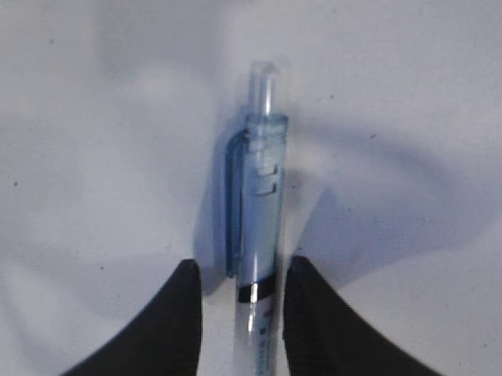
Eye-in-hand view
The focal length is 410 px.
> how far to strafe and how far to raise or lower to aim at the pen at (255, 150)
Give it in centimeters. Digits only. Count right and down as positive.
+0.4, -3.9
